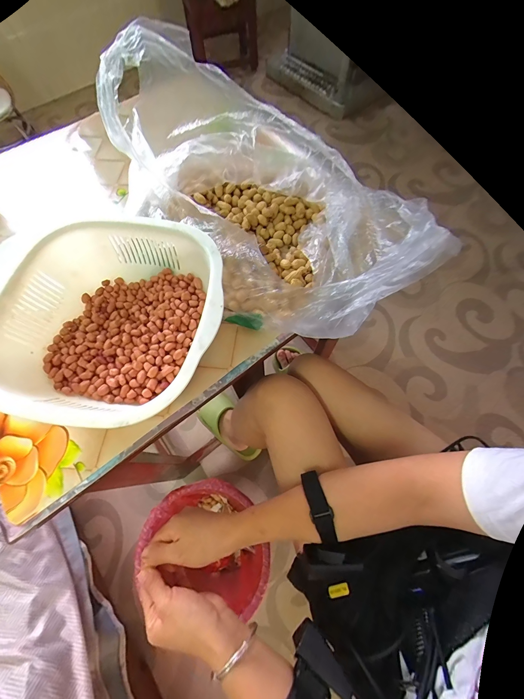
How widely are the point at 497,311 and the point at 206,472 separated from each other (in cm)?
122.9

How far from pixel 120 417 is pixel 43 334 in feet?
0.673

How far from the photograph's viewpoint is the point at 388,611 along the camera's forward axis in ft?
1.150

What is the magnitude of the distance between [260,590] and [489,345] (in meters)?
1.099

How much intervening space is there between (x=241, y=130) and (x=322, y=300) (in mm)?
336

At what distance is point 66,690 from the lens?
1.483ft

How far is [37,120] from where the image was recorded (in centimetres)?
155.5

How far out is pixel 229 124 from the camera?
0.424 m

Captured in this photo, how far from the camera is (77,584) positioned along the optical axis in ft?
1.813

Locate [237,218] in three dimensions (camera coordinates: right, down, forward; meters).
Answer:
(-0.041, -0.216, 0.460)

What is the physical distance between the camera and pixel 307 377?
1.535ft

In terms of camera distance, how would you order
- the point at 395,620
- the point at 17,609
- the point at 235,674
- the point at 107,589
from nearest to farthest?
the point at 235,674 → the point at 395,620 → the point at 17,609 → the point at 107,589

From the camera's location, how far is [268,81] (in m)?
1.548

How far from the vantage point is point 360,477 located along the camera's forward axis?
0.339 m

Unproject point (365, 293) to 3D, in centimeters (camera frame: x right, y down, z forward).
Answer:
(11.2, -6.1, 30.0)

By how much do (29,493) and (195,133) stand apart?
0.555 m

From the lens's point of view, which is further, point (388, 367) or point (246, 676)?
point (388, 367)

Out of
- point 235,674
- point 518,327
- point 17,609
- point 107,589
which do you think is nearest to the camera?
point 235,674

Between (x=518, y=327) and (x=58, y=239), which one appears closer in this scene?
(x=58, y=239)

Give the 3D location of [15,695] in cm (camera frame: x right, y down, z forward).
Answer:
(-37.7, 52.8, 42.4)

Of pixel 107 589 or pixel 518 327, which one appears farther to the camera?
pixel 518 327

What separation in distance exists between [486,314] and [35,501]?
55.06 inches

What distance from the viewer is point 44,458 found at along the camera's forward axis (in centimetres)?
34.6
